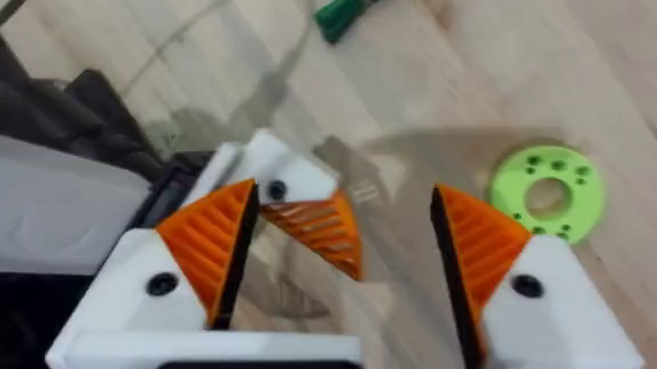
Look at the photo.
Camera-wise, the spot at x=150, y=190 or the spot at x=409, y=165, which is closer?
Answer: the spot at x=150, y=190
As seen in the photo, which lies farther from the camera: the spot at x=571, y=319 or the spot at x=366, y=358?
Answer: the spot at x=366, y=358
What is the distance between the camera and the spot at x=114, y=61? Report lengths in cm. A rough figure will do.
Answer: roughly 42 centimeters
